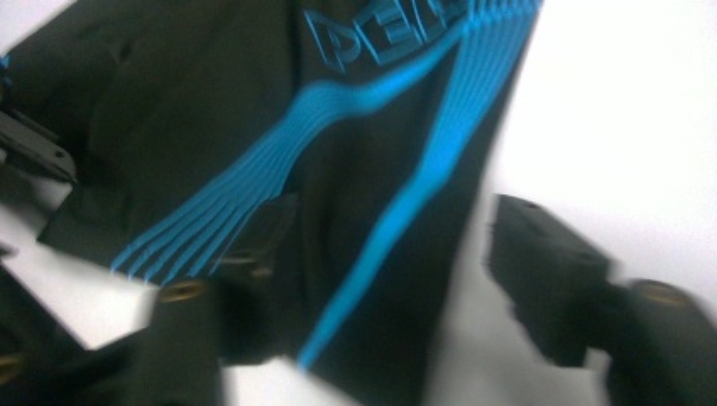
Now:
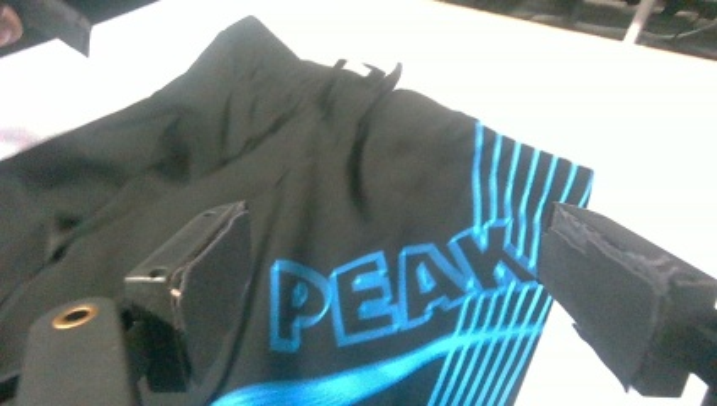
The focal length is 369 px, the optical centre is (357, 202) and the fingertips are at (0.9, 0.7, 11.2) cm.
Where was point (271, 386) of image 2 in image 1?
[336, 85]
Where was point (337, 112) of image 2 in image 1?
out of view
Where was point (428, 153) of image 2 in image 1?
out of view
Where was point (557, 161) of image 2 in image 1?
out of view
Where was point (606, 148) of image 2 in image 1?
out of view
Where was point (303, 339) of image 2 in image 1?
[347, 68]
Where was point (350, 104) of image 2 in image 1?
out of view
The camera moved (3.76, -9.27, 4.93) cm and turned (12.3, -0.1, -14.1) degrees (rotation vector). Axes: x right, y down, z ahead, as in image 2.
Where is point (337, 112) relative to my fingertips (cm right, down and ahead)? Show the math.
Same point in image 1: out of view, so can't triangulate
Depth ≈ 27.8 cm
Right of the camera = (x − centre x) × depth / focal length = (337 − 357) × 27.8 / 369 = -1.5 cm
Down from the camera = (y − centre y) × depth / focal length = (112 − 202) × 27.8 / 369 = -6.8 cm
From the fingertips = (right, down, depth) − fingertips = (-1.5, -6.8, 27.8) − (0.9, 0.7, 11.2) = (-2.4, -7.5, 16.6) cm
Would closing now pinch that exact spot? no
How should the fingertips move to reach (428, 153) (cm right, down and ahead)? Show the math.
Same point in image 1: out of view, so can't triangulate
Depth ≈ 24.0 cm
Right of the camera = (x − centre x) × depth / focal length = (428 − 357) × 24.0 / 369 = 4.6 cm
Down from the camera = (y − centre y) × depth / focal length = (153 − 202) × 24.0 / 369 = -3.2 cm
From the fingertips = (right, down, depth) − fingertips = (4.6, -3.2, 24.0) − (0.9, 0.7, 11.2) = (3.7, -3.9, 12.8) cm
Would closing now pinch that exact spot? no
